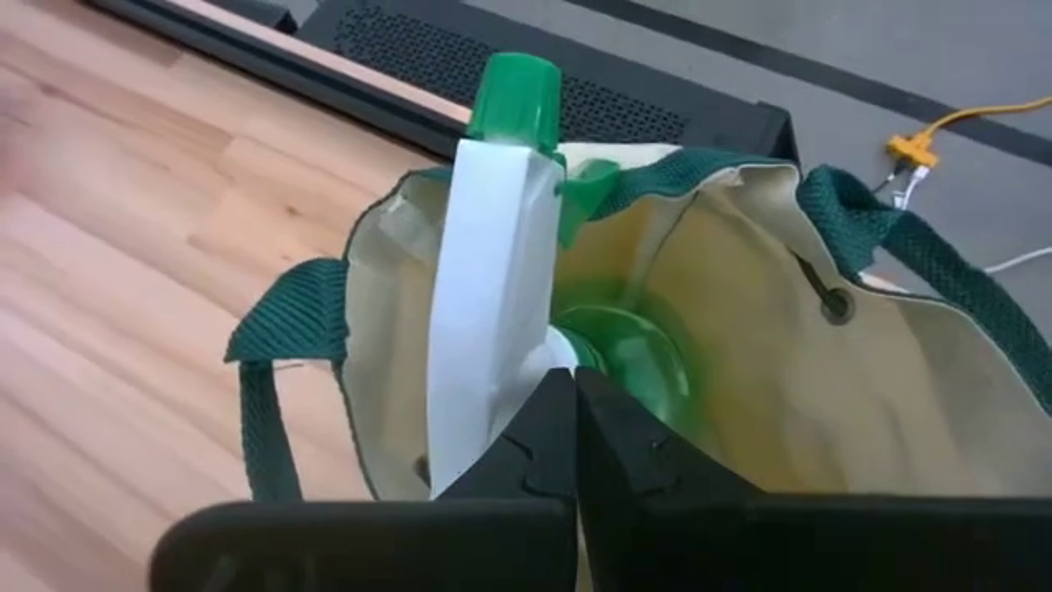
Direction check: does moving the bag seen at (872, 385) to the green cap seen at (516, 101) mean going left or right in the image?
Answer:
left
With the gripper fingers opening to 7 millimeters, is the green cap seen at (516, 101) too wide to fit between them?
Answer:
yes
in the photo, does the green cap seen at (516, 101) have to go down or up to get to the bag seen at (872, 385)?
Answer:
down
